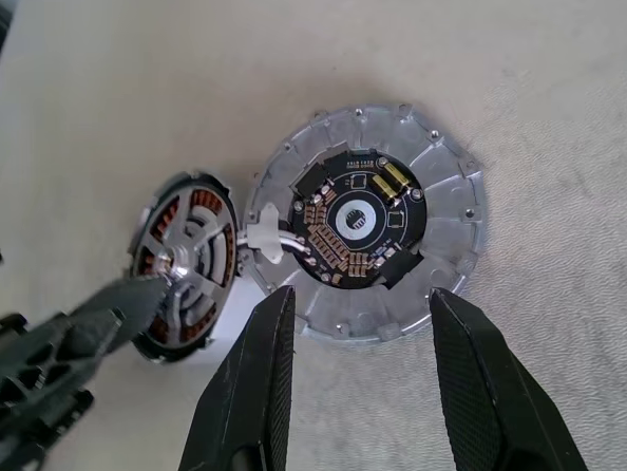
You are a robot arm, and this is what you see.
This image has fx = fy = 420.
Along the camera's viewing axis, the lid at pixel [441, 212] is 0.144 m out.
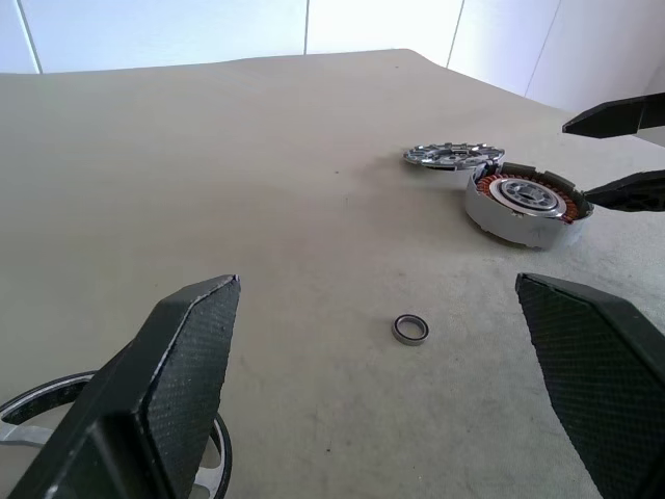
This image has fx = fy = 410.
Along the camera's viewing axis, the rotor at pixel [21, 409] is 0.151 m out.
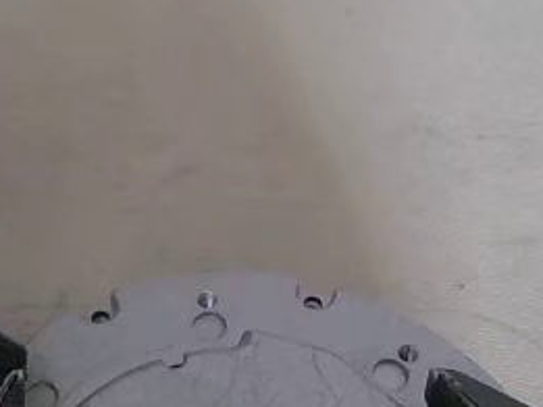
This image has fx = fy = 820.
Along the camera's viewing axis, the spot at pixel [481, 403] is 0.093 m out.
